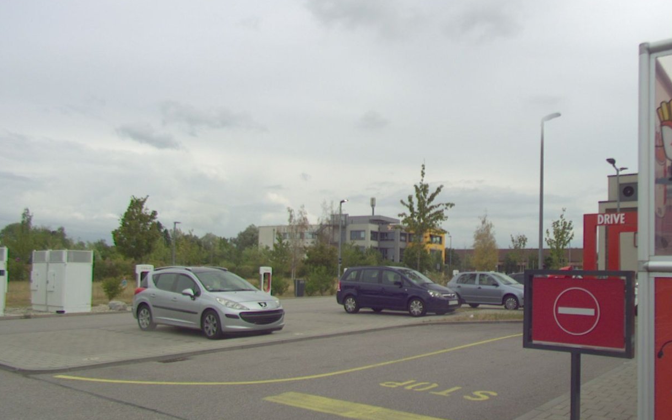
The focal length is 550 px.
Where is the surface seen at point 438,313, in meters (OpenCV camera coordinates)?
(3.23, 3.18, 16.88)

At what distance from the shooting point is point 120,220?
34649 millimetres

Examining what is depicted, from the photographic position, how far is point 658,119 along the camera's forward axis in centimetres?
289

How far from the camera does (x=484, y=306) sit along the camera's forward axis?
66.2ft

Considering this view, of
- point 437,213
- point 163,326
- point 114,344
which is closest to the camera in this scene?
point 114,344

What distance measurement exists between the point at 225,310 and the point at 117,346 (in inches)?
83.4

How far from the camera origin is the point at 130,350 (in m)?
10.7

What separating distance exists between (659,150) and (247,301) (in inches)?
395

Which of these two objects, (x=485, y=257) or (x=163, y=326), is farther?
(x=485, y=257)

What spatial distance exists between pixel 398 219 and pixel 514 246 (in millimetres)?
38878

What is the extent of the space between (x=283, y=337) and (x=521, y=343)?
506 centimetres

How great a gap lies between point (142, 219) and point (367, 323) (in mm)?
22763

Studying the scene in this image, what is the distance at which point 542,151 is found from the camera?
16008 mm

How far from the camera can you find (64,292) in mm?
20893

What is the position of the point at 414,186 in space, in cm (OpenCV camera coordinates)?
(309, -86, 2125)

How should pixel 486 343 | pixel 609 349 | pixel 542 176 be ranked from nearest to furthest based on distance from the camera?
pixel 609 349 → pixel 486 343 → pixel 542 176

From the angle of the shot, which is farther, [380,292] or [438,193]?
[438,193]

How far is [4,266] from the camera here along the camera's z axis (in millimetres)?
19573

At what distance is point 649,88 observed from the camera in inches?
115

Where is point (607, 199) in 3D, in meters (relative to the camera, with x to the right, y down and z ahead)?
(22.61, -0.93, 43.78)

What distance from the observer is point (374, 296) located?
59.8 feet

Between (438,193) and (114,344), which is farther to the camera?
(438,193)

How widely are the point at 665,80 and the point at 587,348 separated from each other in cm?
812
